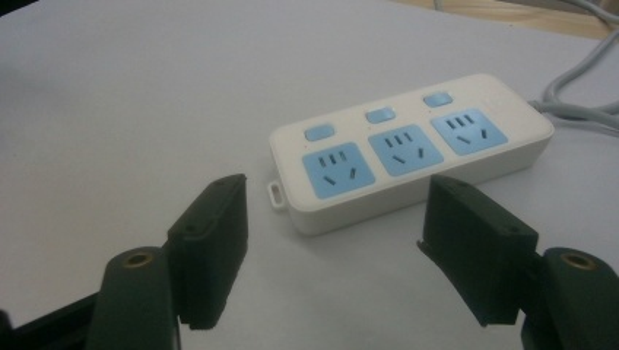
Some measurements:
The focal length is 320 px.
### Point to the strip, then give the depth in millimeters.
(408,146), 189 millimeters

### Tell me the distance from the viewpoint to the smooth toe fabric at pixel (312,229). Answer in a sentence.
No smooth toe fabric in view, so I can't say.

### What's the z-distance of the spot at pixel (393,209) from the camera? Answer in a sentence.
I'd estimate 191 millimeters.

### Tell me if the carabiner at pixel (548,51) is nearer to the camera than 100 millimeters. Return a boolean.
I'd need a view that shows the carabiner, and this one doesn't.

### Check whether the distance from the camera to the spot at pixel (454,293) is below 70 millimeters. Return a boolean.
False

